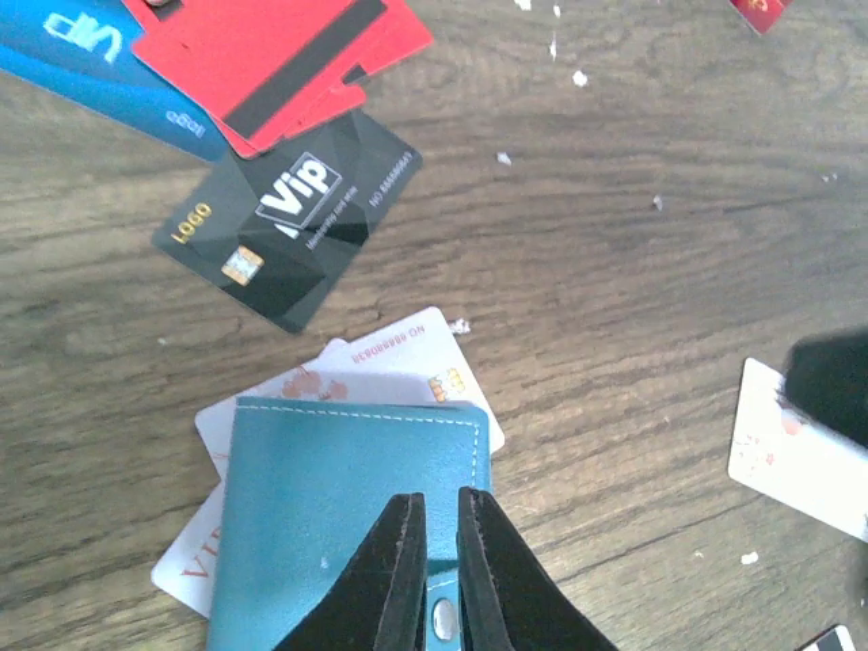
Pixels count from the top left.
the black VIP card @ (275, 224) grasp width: 5.4cm
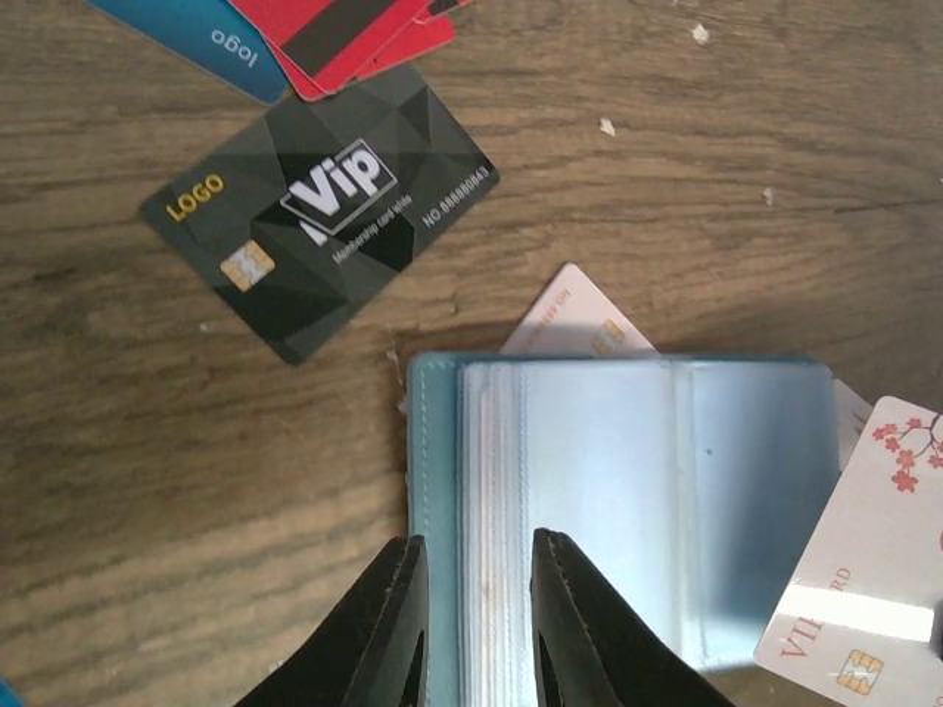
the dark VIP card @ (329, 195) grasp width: 5.3cm
